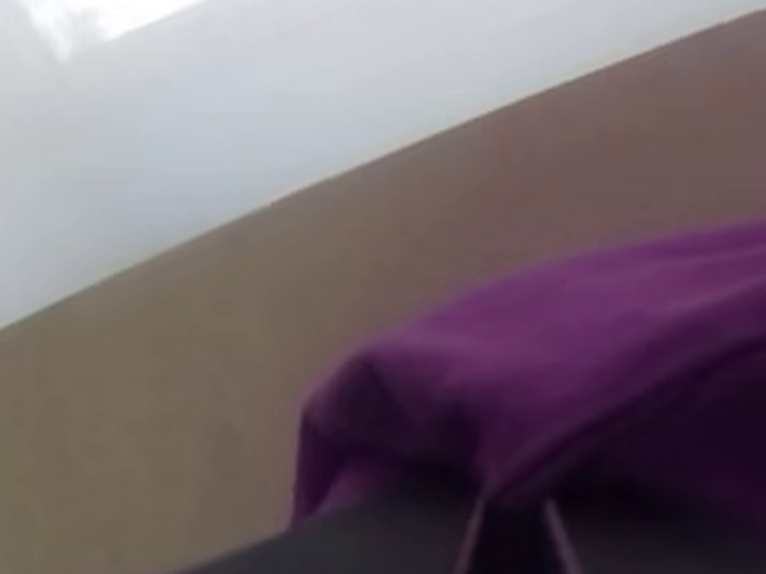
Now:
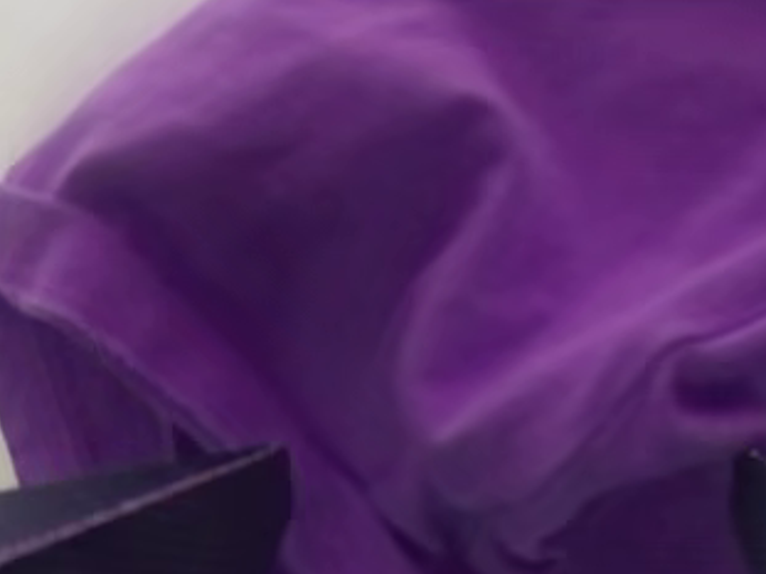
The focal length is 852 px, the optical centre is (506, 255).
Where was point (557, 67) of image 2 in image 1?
out of view
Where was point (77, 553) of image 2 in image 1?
on the gripper
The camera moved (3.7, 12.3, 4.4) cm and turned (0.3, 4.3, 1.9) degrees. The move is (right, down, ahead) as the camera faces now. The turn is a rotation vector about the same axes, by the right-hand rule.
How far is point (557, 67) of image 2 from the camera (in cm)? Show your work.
In image 1: out of view, so can't triangulate
Estimated depth: about 14.7 cm
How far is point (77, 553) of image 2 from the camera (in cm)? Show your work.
In image 1: it moves with the camera, so can't triangulate
Estimated depth: about 6.2 cm
